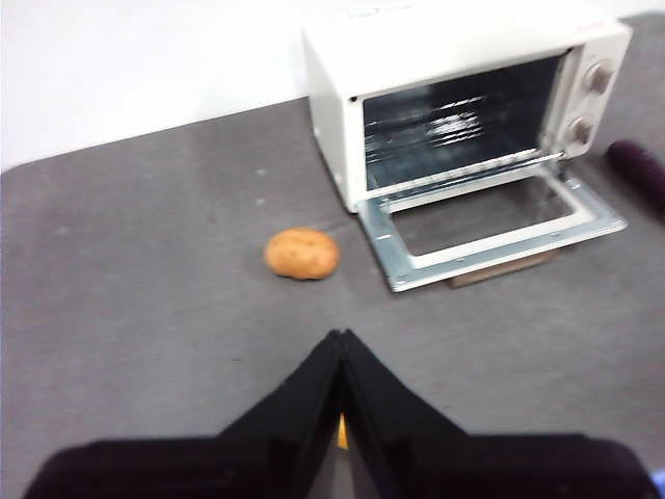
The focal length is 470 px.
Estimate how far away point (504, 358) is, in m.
0.506
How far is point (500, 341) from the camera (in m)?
0.520
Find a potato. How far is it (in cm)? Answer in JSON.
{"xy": [302, 255], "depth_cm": 56.8}
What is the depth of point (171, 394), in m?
0.510
